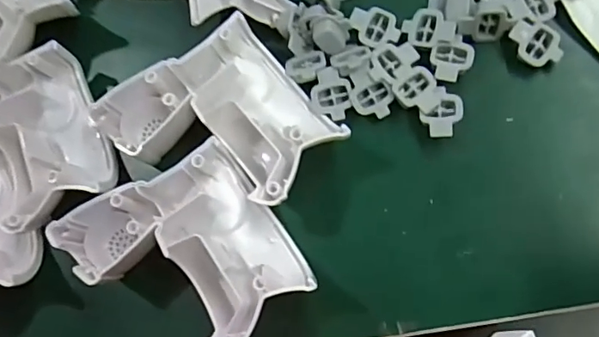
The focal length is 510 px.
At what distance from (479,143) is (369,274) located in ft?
0.294

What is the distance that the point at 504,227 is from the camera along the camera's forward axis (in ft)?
0.827

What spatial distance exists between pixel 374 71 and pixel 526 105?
80 millimetres

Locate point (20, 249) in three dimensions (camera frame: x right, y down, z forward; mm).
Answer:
(-153, 45, 289)

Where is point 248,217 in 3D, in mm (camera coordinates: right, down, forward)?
(-25, 25, 260)

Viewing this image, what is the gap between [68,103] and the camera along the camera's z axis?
0.975ft

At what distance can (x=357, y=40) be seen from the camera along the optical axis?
0.891 ft

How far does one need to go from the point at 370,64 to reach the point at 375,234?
0.088 meters

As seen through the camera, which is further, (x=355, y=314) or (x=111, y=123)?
(x=111, y=123)

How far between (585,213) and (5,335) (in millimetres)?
312

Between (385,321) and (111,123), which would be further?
(111,123)

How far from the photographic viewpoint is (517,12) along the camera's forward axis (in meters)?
0.255

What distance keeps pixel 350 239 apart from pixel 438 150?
0.065 m

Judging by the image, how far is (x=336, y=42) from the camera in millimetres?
269

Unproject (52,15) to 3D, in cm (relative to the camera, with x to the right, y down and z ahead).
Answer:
(-13.5, -8.4, 29.1)

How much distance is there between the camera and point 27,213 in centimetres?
26.1

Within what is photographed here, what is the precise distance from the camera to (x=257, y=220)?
261mm

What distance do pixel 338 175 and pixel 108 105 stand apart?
0.408ft

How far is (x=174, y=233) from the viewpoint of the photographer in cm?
25.7

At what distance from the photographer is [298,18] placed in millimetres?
271
